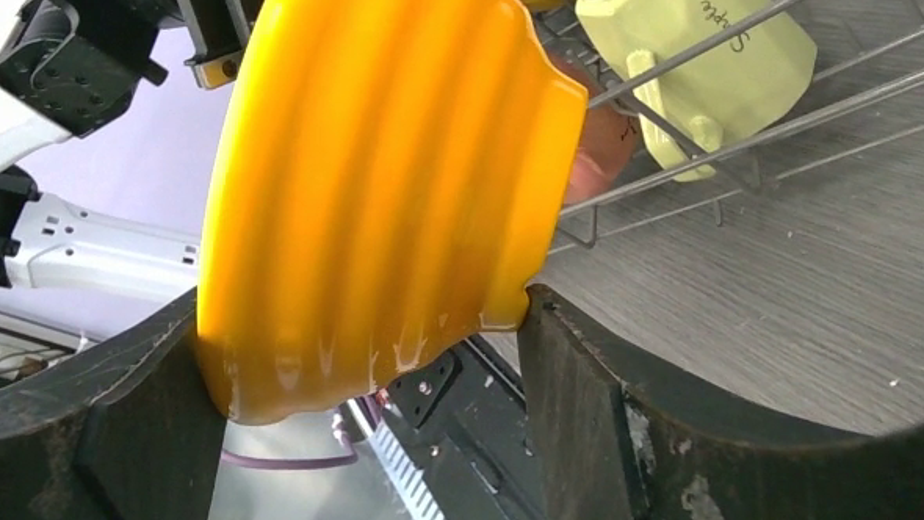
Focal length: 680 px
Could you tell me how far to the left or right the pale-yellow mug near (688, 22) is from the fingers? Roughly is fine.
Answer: Right 144 mm
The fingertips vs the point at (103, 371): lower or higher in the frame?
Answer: Higher
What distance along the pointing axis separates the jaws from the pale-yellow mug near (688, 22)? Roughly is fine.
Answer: 194 mm
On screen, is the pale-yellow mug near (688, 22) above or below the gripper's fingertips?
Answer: Above
